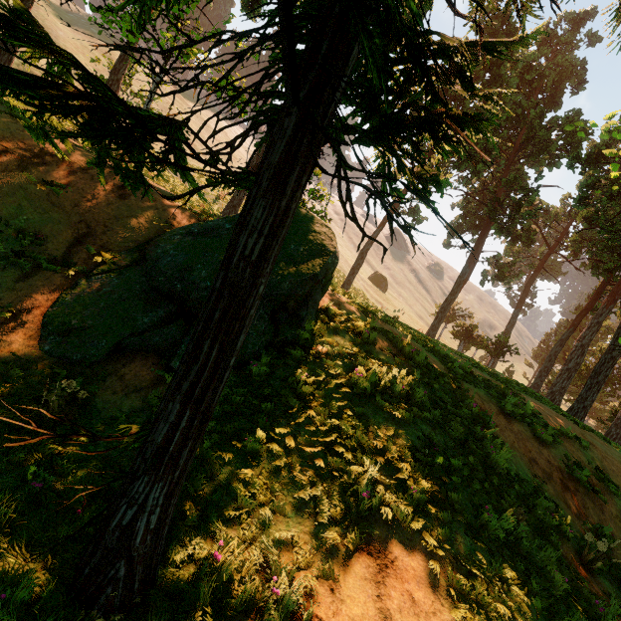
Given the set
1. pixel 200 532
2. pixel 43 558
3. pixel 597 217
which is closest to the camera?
pixel 43 558

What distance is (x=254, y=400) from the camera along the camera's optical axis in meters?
5.85

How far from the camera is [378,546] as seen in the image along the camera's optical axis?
13.6 feet

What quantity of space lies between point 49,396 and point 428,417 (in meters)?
6.31

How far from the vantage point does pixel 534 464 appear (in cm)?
903

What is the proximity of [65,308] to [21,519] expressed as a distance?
3.91m

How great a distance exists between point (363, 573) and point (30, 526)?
357 centimetres

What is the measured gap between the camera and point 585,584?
6.20 metres

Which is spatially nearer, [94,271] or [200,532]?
[200,532]

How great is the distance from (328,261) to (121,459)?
5.59m

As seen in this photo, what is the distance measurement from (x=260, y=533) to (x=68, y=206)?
301 inches

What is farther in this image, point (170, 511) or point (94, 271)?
point (94, 271)

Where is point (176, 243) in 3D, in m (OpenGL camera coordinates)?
(-3.05, 1.53, -7.23)

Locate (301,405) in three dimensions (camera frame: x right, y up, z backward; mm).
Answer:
(-176, -1755, -5883)

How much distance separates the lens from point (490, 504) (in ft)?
18.0

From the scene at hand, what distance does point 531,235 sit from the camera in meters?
32.3

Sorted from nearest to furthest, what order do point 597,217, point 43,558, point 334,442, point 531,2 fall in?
point 531,2, point 43,558, point 334,442, point 597,217

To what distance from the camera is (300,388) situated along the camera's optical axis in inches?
244

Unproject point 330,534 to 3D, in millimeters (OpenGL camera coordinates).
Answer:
(264, -2919, -4151)

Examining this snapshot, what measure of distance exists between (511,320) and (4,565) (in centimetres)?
4478

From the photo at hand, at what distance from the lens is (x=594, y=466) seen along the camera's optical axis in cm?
1071

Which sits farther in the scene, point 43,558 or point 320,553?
point 320,553

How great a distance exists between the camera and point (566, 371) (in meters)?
24.7
